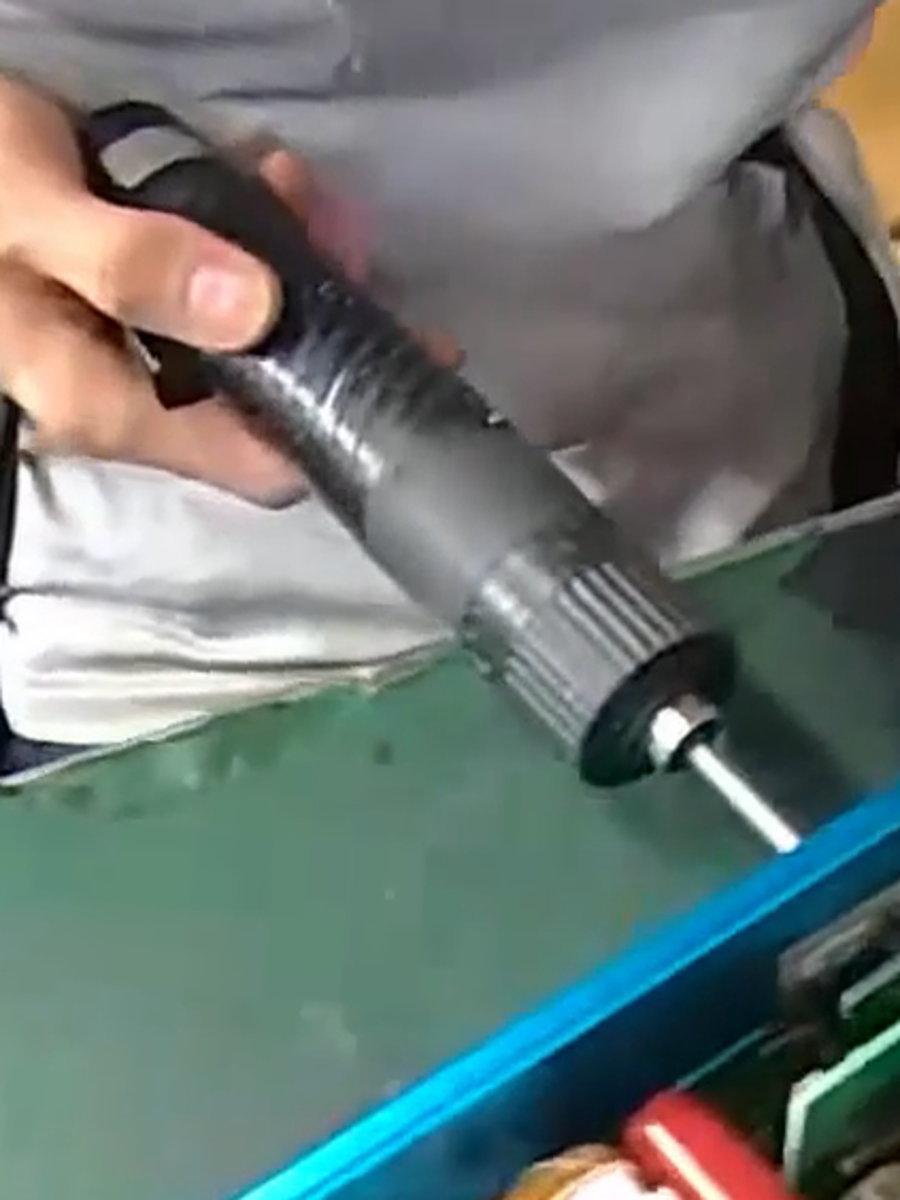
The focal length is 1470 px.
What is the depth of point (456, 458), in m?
0.249
